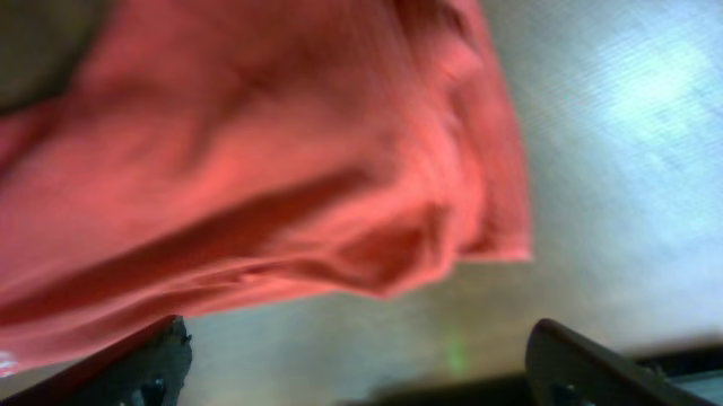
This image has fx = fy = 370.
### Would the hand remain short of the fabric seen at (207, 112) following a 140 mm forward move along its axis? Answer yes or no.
No

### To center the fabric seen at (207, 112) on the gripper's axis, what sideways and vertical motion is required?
6.3 cm left, 4.2 cm up

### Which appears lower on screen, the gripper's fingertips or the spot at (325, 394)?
The spot at (325, 394)

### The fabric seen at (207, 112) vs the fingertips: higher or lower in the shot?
Higher

